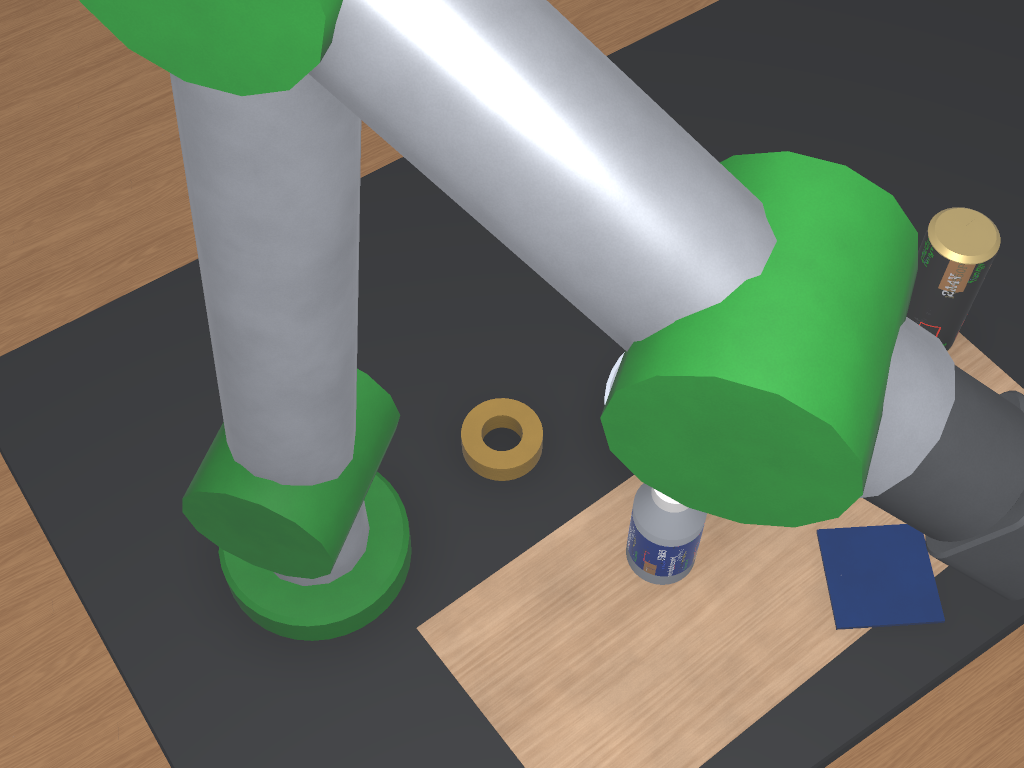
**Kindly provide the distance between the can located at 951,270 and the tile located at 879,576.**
Roughly 0.232 metres.

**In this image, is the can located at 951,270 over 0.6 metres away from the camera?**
Yes

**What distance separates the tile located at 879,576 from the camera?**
About 1.025 metres.

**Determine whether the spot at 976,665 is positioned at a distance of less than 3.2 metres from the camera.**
Yes

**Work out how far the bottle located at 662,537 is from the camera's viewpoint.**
It's about 0.962 metres away.

